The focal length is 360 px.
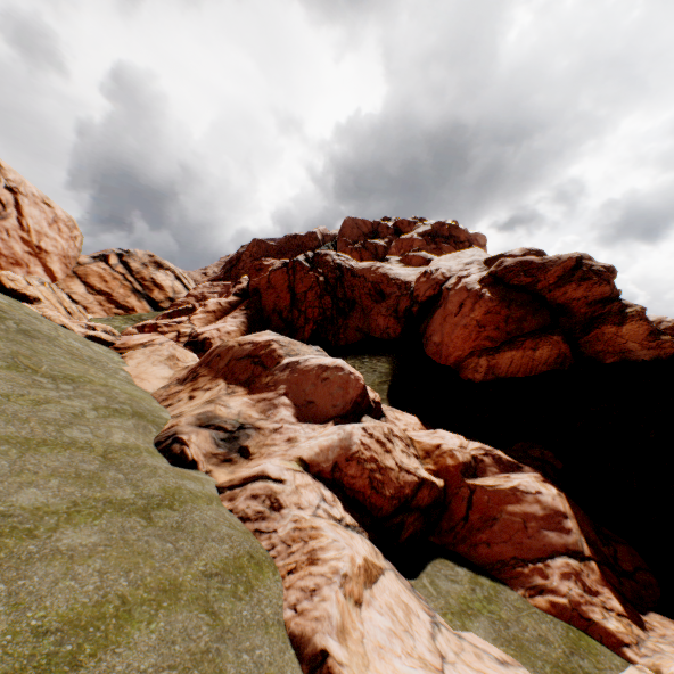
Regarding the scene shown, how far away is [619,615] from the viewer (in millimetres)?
12760

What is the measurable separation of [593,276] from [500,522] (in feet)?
63.5

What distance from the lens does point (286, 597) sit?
8.21 meters

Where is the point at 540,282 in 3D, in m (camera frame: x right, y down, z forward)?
(14.56, -3.84, 26.70)

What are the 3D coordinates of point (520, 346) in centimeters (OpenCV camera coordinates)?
(1269, 70, 2557)

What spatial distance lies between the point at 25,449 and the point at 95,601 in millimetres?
5473

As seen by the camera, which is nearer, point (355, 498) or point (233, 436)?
point (355, 498)

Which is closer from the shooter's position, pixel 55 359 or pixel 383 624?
pixel 383 624

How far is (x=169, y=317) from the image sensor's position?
41.2 metres

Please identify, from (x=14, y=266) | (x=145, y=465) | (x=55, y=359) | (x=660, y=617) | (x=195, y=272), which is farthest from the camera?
(x=195, y=272)

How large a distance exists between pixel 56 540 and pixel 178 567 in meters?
2.55

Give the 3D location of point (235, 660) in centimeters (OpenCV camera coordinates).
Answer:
(-184, 583, 635)

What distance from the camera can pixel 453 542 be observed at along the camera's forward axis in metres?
15.2

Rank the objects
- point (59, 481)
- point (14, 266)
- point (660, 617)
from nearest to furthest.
point (59, 481) < point (660, 617) < point (14, 266)

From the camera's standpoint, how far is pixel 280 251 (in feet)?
259

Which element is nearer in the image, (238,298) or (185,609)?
(185,609)

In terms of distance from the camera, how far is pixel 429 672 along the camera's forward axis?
7457 mm

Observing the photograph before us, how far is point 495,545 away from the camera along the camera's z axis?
48.3 feet

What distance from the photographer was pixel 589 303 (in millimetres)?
25644

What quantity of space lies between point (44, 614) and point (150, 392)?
17.0 meters

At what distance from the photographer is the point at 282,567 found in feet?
30.0

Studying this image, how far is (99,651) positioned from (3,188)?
2100 inches

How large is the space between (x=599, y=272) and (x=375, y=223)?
56467mm
